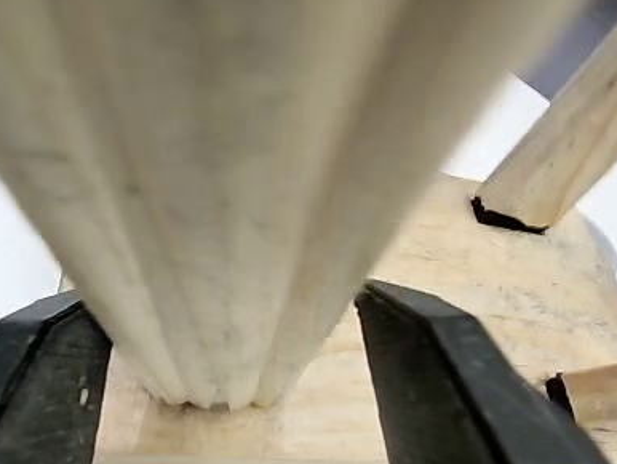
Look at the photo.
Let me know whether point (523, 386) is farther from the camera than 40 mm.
Yep.
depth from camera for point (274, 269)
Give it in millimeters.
61 mm.
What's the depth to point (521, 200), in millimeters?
228 mm.
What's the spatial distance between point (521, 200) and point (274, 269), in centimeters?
19.3 cm.
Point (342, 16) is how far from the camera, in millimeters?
41 mm.
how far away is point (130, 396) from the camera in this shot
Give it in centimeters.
11.1 cm.
